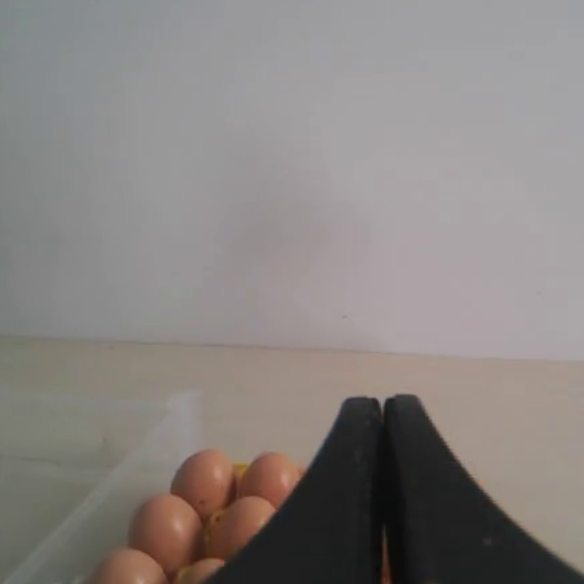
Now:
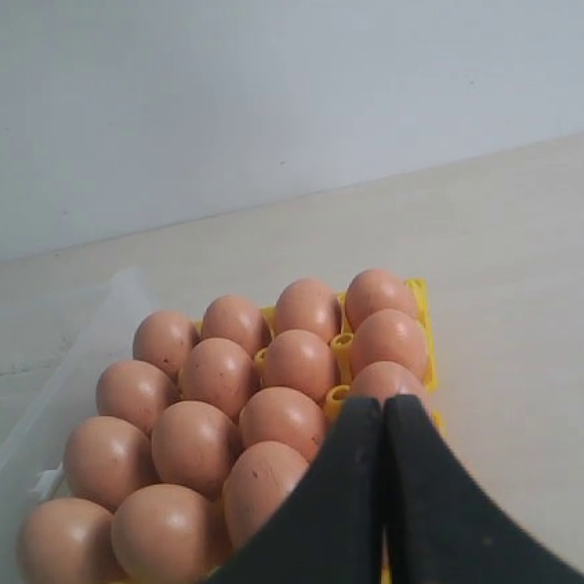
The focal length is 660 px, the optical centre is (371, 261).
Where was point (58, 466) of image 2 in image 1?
[72, 582]
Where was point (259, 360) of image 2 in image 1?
hidden
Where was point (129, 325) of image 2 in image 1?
[172, 448]
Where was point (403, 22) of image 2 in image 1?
[490, 225]
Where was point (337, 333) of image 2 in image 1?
hidden
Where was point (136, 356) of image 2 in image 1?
[174, 490]
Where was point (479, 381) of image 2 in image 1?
out of view
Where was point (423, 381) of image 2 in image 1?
out of view
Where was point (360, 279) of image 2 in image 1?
hidden
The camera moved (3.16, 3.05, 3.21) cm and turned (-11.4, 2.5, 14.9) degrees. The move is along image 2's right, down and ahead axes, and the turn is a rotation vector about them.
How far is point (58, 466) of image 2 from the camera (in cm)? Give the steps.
In image 1: (72, 582)
Lens distortion: small
With the camera's turn undone = (72, 582) rotated by (11.4, -2.5, -14.9) degrees = (134, 501)
Parallax in x = 134 - 58 = 76 px
Pixels from centre = 134 - 371 = -237 px
Depth = (focal length × move right - pixels from centre × move ahead) / parallax = (660 × 3.16 - (-237) × 3.21) / 76 = (2085.6 - (-760.77)) / 76 = 2846.37 / 76 = 37.5 cm
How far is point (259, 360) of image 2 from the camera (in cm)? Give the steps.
In image 1: hidden, so can't triangulate
Estimated depth ≈ 38.7 cm
